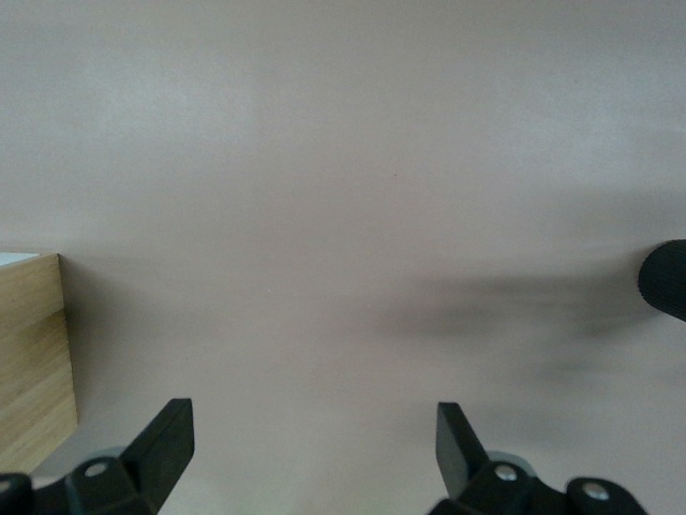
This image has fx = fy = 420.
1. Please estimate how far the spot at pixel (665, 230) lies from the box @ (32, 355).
79.1 cm.
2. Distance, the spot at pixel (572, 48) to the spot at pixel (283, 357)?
51.4 cm.
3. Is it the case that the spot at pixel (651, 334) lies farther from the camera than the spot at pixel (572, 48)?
Yes.
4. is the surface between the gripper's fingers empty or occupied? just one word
empty
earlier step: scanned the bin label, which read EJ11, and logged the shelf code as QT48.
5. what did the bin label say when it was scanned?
it said EJ11
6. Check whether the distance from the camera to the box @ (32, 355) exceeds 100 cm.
No.
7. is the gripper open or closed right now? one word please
open
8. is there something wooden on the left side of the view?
yes, there's a light wooden object at the left edge.
